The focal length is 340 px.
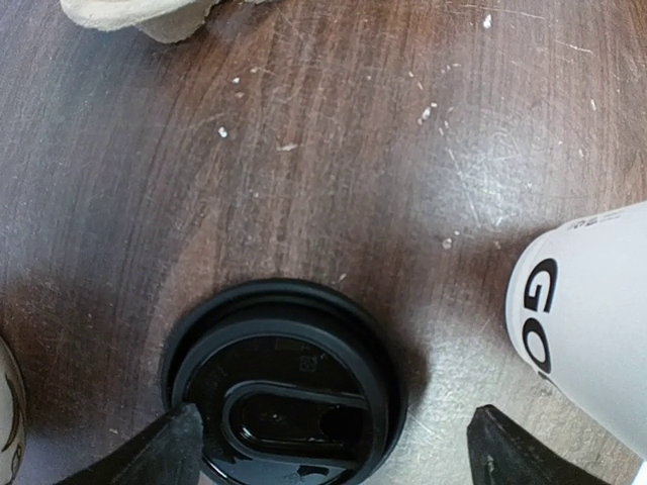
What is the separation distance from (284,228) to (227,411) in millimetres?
64

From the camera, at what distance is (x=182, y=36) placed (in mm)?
109

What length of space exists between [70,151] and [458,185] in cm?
15.9

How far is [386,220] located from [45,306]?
148mm

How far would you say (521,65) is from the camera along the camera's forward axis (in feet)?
0.388

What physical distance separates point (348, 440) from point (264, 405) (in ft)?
0.096

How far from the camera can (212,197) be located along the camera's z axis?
0.374 feet

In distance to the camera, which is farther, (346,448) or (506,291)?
(506,291)

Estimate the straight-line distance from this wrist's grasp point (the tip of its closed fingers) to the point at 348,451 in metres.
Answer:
0.013

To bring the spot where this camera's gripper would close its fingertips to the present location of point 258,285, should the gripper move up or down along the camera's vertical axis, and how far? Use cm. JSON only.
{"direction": "up", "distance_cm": 4.2}

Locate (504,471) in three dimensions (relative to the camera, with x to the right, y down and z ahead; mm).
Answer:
(44, 55, 66)

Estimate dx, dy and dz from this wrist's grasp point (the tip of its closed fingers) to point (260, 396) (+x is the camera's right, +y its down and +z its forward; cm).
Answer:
(-2.4, -0.8, 0.5)

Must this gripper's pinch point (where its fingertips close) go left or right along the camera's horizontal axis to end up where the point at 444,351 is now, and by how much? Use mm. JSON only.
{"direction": "right", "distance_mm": 40}

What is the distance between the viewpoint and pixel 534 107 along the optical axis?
119 mm

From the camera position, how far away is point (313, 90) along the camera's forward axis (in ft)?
0.378

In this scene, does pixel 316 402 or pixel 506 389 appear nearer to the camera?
pixel 316 402

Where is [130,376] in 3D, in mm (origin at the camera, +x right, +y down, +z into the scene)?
(-80, 49, 113)

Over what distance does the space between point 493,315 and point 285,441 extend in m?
0.088

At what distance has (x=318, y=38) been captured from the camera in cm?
11.5

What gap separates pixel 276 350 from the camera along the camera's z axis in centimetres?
9.7

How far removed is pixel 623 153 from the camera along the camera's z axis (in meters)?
0.121

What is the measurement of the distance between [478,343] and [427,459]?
5.3 centimetres

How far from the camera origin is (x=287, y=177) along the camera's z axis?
0.115 metres

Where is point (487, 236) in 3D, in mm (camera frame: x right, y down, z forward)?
(58, -6, 118)
